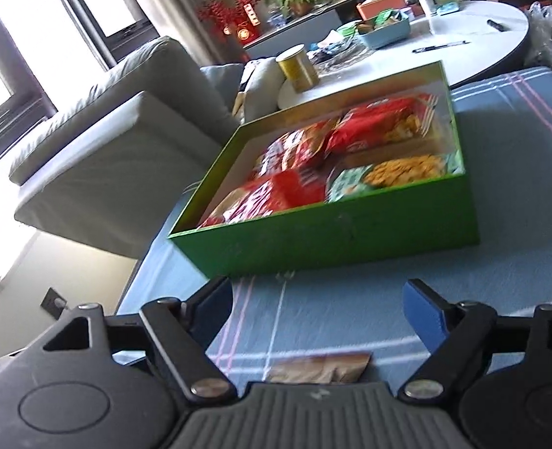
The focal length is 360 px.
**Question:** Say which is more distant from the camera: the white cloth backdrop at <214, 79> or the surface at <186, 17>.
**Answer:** Not in this picture

